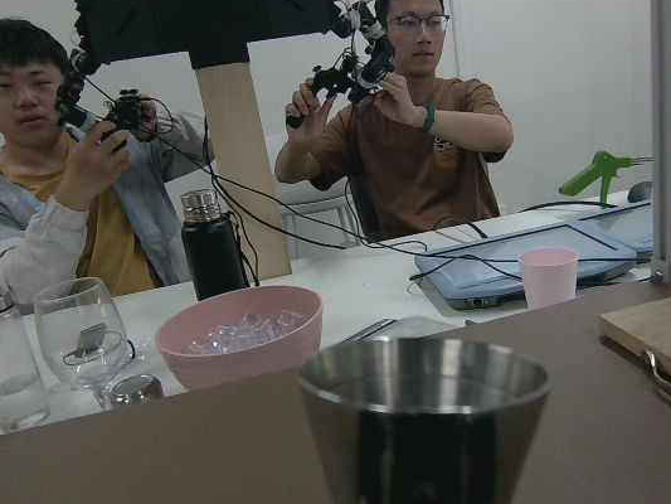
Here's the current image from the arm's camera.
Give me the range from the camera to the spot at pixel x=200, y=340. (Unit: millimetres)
735 mm
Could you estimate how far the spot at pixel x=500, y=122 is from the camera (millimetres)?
1416 mm
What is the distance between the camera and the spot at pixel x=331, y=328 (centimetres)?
86.1 cm
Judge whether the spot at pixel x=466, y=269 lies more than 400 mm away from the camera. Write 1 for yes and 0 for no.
1
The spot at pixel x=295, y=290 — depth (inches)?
30.1 in
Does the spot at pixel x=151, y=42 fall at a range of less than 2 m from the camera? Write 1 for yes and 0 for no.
1
